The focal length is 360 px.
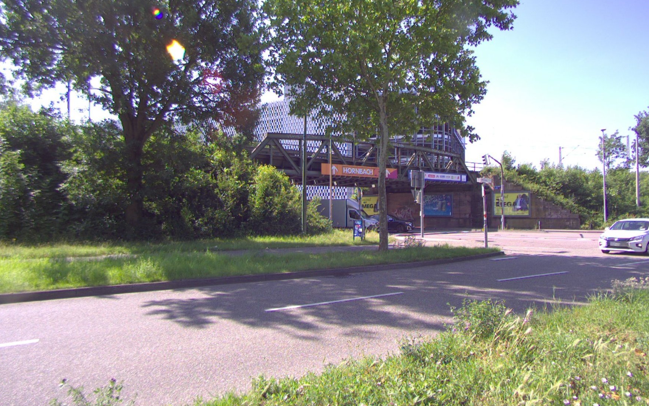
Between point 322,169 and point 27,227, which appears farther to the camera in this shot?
point 322,169

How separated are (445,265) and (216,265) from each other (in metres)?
6.75

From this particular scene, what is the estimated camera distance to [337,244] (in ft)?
57.2

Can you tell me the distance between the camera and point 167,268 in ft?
28.1

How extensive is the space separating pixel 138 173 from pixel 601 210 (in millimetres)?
44298

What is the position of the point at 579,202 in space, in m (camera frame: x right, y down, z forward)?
(28.87, -0.02, 41.68)

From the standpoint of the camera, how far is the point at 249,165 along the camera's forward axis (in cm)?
2551

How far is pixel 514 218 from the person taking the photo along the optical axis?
138 ft

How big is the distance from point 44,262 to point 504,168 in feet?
149

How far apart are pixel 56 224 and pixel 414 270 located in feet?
55.3

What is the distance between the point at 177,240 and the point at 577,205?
139ft

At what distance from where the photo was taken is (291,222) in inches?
889

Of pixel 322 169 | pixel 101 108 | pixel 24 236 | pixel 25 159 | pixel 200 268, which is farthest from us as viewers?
pixel 322 169

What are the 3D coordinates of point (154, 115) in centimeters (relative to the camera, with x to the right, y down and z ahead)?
(-906, -446, 1928)

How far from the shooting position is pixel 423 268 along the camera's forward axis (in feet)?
35.2

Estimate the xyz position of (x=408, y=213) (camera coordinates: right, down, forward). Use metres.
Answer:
(10.88, 1.36, 47.31)

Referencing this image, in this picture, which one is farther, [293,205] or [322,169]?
[322,169]

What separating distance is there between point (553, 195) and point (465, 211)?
9214mm

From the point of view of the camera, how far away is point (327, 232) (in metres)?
22.2

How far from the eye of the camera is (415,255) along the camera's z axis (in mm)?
12254

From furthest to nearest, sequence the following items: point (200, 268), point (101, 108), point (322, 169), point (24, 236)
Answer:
point (322, 169)
point (101, 108)
point (24, 236)
point (200, 268)

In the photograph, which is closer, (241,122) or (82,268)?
(82,268)

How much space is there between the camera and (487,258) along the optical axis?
1306 cm
